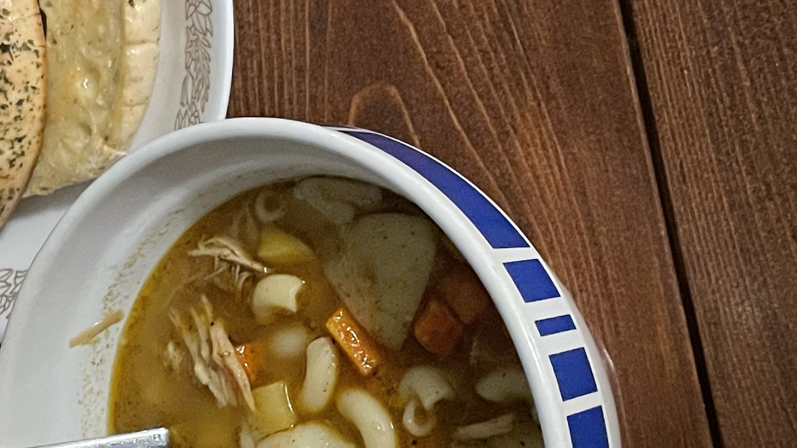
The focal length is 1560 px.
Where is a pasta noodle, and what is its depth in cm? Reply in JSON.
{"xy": [370, 426], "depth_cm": 41.3}
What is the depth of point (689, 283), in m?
0.414
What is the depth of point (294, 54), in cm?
44.9
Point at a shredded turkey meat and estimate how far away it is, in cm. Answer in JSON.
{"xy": [212, 354], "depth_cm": 43.2}
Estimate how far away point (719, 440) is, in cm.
41.3
